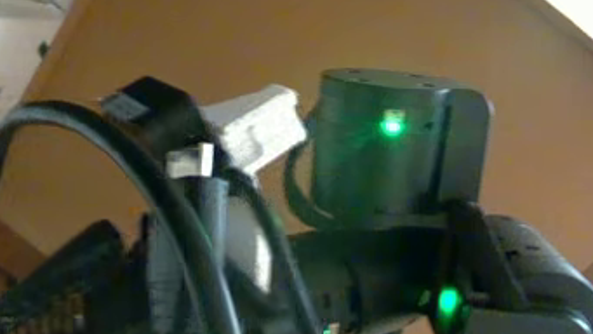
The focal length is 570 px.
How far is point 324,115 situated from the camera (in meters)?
0.25

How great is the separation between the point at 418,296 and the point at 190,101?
0.15m

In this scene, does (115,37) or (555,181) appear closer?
(555,181)

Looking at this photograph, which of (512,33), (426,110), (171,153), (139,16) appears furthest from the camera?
(139,16)

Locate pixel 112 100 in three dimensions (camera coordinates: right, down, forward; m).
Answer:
(-0.065, -0.023, 0.194)

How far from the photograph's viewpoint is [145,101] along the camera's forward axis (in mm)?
185

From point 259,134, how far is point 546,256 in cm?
14.5

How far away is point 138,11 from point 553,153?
2.094ft

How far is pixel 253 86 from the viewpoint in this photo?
0.86 metres

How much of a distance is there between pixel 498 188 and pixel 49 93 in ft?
2.35

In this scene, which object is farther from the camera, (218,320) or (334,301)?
(334,301)

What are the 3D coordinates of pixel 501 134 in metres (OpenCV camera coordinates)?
(0.282, -0.044, 0.817)

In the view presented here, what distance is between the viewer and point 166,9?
855mm

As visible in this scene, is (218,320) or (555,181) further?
(555,181)

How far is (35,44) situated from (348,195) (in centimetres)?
72.9

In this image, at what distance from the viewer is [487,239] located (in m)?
0.25

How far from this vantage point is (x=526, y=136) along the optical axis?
811 mm

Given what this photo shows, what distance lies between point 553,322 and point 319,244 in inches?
3.90

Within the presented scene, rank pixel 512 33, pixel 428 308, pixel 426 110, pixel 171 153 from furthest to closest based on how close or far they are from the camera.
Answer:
pixel 512 33 → pixel 428 308 → pixel 426 110 → pixel 171 153

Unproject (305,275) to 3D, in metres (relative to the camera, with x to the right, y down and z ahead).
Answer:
(0.003, 0.045, 0.236)

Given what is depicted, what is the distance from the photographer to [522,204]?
0.83 metres

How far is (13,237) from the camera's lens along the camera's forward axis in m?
0.94

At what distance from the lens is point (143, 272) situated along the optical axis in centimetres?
22.7
